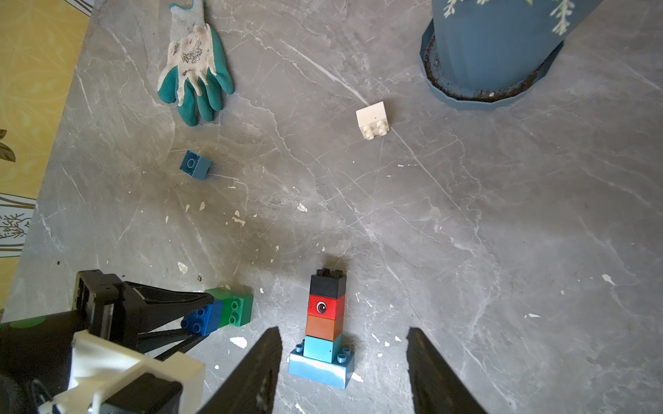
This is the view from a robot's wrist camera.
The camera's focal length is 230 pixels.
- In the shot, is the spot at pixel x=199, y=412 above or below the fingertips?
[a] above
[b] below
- b
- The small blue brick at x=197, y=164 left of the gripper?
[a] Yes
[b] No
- a
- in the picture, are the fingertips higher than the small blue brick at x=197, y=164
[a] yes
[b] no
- b
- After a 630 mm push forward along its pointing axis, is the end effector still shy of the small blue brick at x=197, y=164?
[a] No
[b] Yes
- a
